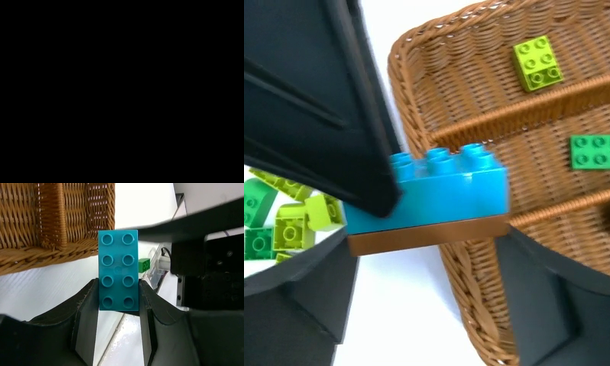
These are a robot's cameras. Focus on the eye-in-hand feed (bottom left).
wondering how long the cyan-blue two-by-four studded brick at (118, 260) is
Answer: 6.4 centimetres
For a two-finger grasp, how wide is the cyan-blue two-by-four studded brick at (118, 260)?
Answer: 3.1 centimetres
